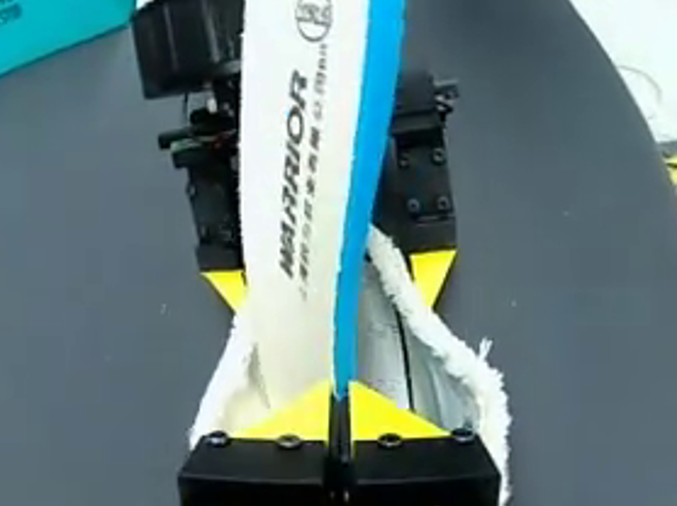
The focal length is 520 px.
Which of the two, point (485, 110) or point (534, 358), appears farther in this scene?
point (485, 110)

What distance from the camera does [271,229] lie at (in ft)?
0.386

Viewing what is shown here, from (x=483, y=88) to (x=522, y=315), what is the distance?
0.142 meters

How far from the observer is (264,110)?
112mm

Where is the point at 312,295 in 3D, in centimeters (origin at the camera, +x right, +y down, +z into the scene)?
(-0.6, 0.9, 11.4)

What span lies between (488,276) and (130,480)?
8.27 inches

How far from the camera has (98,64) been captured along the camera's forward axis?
36.9cm

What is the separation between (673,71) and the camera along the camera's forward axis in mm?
1174

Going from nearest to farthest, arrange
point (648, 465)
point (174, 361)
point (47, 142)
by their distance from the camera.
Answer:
point (648, 465) < point (174, 361) < point (47, 142)

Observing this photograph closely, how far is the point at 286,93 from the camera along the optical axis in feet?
0.348

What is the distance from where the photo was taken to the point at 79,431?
0.247m

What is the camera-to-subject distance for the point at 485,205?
26.3cm

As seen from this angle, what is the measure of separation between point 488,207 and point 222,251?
5.38 inches

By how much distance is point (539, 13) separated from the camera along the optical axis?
0.314 m

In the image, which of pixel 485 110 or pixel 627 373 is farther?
pixel 485 110

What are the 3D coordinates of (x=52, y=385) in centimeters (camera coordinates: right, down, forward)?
(-16.6, 8.1, 26.0)

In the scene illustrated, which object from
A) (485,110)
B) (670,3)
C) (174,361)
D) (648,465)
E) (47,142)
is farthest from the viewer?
(670,3)

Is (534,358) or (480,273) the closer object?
(534,358)

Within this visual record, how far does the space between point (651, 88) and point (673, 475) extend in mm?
1312

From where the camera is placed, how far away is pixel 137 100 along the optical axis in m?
0.340

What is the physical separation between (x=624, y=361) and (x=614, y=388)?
0.047 feet

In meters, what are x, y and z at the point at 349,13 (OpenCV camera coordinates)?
(0.002, -0.046, 0.091)

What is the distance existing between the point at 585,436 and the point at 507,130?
17.3cm
